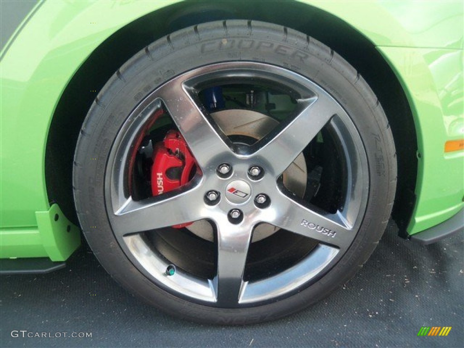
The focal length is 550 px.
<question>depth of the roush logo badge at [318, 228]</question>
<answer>The roush logo badge at [318, 228] sits about 47.8 inches away.</answer>
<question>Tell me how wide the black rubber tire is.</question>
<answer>Something like 26.1 inches.</answer>
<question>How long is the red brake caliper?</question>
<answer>I'd say 8.9 inches.</answer>
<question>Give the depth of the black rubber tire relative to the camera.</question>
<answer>Around 43.7 inches.</answer>
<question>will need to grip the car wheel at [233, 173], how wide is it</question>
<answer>I'd say 27.5 inches.</answer>
